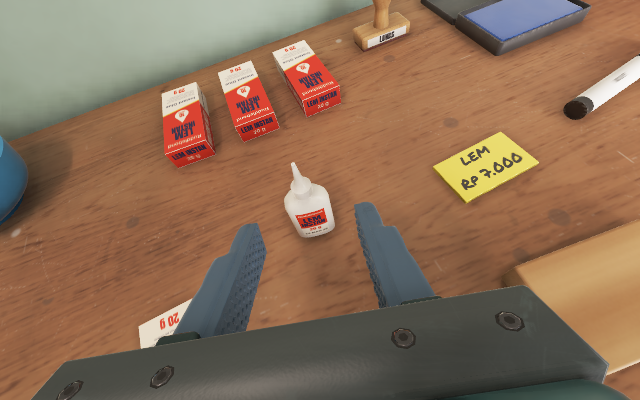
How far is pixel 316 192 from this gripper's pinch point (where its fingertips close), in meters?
0.029

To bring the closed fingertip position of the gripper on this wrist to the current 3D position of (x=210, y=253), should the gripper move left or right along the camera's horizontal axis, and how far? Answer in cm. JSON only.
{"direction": "left", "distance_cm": 8.3}

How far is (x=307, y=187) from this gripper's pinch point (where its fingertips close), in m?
0.026

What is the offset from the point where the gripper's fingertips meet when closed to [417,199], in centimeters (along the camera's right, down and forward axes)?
(8.4, -1.6, 6.8)

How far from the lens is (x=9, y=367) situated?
0.655ft

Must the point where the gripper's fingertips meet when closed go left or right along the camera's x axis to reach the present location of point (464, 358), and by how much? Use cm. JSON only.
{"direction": "right", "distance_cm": 3.2}

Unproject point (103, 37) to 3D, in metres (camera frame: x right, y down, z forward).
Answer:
(-0.236, -0.177, 0.298)

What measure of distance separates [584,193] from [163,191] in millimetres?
351

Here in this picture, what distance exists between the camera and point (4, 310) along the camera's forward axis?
0.224 metres

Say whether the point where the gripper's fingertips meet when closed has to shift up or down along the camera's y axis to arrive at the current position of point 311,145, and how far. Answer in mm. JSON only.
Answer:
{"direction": "up", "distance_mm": 69}

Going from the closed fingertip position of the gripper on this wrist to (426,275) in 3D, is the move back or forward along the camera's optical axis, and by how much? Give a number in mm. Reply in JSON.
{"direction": "forward", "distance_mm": 38}

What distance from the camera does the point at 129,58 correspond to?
323 millimetres

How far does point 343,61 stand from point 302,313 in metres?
0.280

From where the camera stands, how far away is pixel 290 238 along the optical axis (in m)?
0.219

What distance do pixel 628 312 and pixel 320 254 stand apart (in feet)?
0.576

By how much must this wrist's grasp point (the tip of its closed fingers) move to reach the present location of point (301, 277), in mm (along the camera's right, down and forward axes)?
(-8, 41, 50)

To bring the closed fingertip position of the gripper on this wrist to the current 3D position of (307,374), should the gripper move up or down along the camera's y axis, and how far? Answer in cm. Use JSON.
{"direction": "down", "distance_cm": 1.7}

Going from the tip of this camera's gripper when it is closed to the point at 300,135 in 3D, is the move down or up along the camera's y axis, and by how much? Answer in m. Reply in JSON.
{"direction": "up", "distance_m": 0.080}

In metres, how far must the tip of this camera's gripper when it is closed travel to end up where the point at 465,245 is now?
0.120

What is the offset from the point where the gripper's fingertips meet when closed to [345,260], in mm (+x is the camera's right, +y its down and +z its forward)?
(25, 29, 52)
